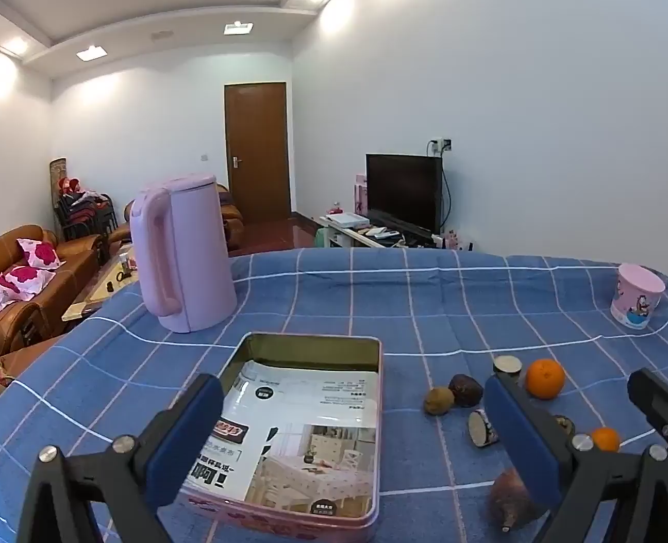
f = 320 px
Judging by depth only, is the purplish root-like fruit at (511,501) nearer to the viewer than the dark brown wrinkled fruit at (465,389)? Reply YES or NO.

YES

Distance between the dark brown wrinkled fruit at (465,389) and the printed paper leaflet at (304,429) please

0.15 metres

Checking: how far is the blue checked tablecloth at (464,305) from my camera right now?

0.45 metres

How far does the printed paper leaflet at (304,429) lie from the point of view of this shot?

0.26 metres

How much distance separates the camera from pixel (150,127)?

3.28 metres

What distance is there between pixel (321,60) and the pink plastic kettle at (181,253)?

3.42 metres

